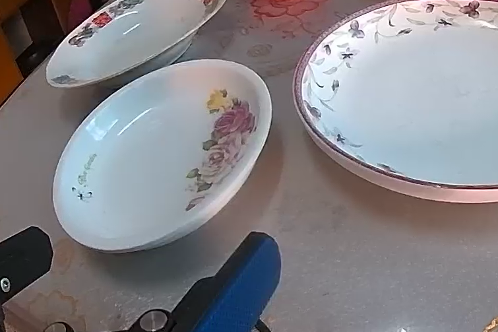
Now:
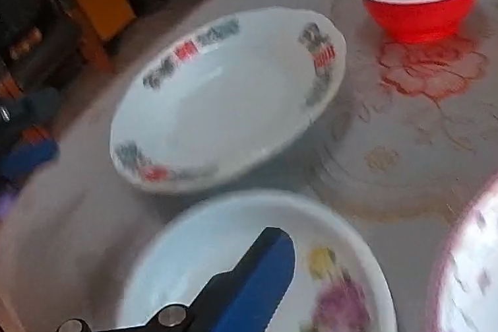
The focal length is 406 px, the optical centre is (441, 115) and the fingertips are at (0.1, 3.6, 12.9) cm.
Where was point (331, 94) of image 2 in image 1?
[219, 9]
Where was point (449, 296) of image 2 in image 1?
[308, 87]
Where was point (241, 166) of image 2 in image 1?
[154, 57]
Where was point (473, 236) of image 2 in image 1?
[322, 57]
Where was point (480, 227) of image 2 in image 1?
[327, 53]
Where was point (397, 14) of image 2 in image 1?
out of view
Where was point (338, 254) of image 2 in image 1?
[229, 89]
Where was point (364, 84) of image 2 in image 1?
[242, 18]
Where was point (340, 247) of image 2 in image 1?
[231, 81]
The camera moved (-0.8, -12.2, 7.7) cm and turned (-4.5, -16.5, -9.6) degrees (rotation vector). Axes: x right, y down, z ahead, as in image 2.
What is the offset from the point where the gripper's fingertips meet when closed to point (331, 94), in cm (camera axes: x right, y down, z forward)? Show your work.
In image 1: (219, 9)
Lens distortion: too large to triangulate
Depth: about 24.8 cm
Right of the camera: about -6.9 cm
Down from the camera: about -1.3 cm
From the fingertips = (right, down, depth) - fingertips = (-6.9, -1.3, 24.8) - (0.1, 3.6, 12.9) = (-7.0, -4.9, 11.9) cm
Between the fingers? no
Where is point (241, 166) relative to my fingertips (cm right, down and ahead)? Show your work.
In image 1: (154, 57)
Lens distortion: too large to triangulate
Depth: about 21.0 cm
Right of the camera: about -11.4 cm
Down from the camera: about 2.9 cm
From the fingertips = (right, down, depth) - fingertips = (-11.4, 2.9, 21.0) - (0.1, 3.6, 12.9) = (-11.5, -0.7, 8.1) cm
Between the fingers? no
